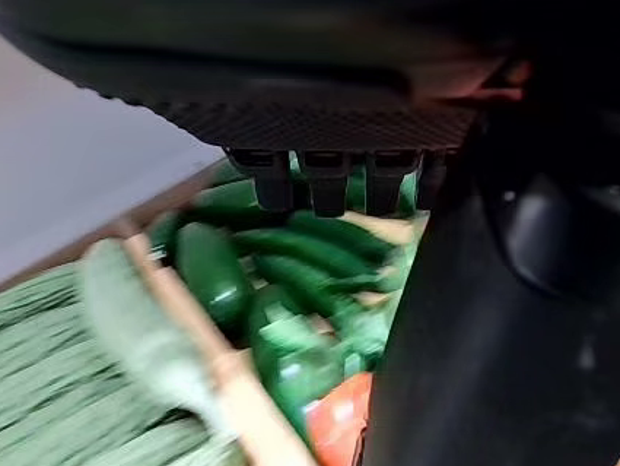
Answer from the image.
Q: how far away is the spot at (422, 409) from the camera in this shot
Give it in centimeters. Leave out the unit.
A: 6.3
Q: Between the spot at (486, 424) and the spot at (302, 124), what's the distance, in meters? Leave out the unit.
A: 0.053
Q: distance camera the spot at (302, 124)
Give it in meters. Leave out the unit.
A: 0.075
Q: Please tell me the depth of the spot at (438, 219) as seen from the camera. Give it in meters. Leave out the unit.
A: 0.062
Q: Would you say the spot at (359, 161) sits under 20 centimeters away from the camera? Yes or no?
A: Yes.
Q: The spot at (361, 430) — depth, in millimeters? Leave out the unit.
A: 155
